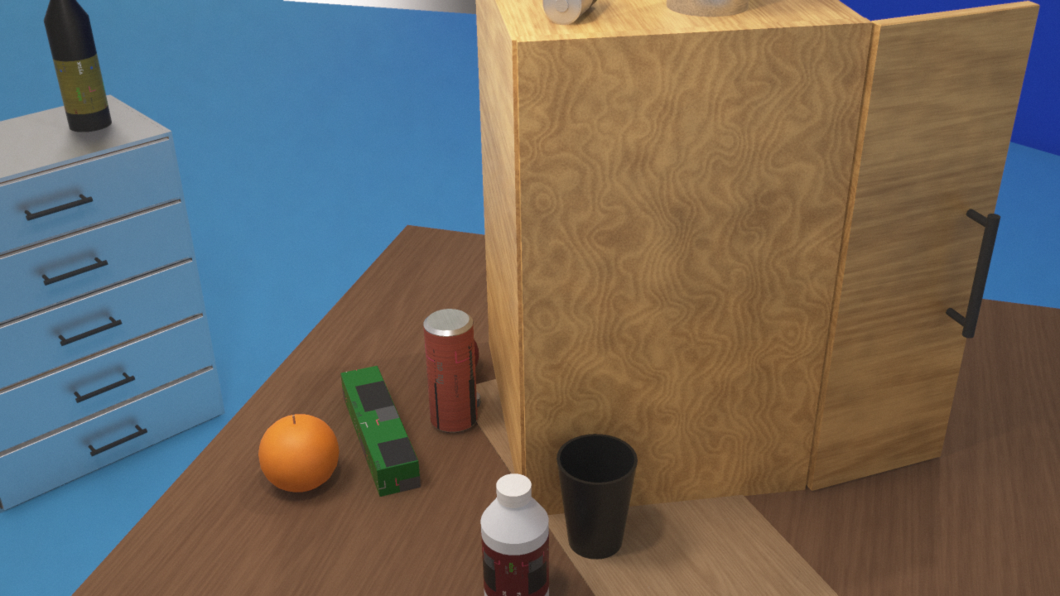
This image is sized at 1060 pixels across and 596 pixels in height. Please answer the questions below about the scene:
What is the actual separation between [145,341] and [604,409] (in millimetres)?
1704

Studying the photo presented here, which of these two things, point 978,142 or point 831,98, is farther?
point 978,142

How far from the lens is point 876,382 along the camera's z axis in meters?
1.075

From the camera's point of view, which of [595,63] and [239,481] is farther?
[239,481]

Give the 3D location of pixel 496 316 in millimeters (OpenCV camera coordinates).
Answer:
(-38, 21, 1226)

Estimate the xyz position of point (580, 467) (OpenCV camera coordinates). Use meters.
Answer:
(0.049, 0.163, 1.052)

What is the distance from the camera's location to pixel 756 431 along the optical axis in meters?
1.079

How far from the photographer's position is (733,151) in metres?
0.923

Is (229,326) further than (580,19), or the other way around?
(229,326)

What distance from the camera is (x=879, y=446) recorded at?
1.123 meters

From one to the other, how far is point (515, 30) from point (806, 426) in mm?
491

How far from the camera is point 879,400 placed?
1.090 metres

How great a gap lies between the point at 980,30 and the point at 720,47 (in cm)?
22.9

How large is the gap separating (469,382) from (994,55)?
607mm

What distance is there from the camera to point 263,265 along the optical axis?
3.367 metres

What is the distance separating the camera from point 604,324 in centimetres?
99.2

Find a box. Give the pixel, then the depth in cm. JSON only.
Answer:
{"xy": [380, 431], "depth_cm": 116.2}

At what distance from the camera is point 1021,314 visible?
141.9 centimetres

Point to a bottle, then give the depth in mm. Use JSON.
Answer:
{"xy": [515, 541], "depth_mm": 933}
